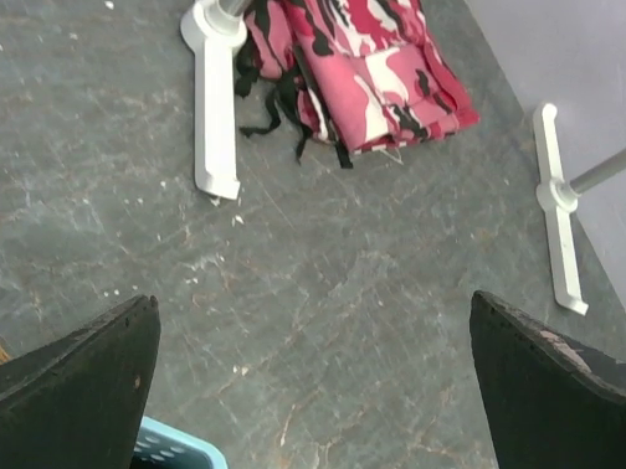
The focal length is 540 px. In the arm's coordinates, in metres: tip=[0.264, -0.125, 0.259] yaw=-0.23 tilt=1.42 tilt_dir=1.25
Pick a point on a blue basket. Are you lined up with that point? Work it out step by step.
Blue basket: pixel (169, 447)
Going straight down, the gripper lands at: (101, 431)
Error right in the image ≈ 0.022 m
Error up in the image ≈ -0.015 m
Image right, in the arm's axes = (cos(yaw), sin(yaw)) = (cos(-0.23), sin(-0.23)) = (0.974, -0.228)
Image up, in the arm's axes = (-sin(yaw), cos(yaw)) = (0.228, 0.974)
Move = error right × image right + error up × image up = 0.022 × (0.974, -0.228) + (-0.015) × (0.228, 0.974) = (0.018, -0.020) m
Goal = tip + move = (0.264, -0.125) + (0.018, -0.020) = (0.282, -0.145) m
Distance to move = √(0.018² + (-0.020)²) = 0.027 m
Lined up (within 0.02 m)? 0.027 ≥ 0.02, so no
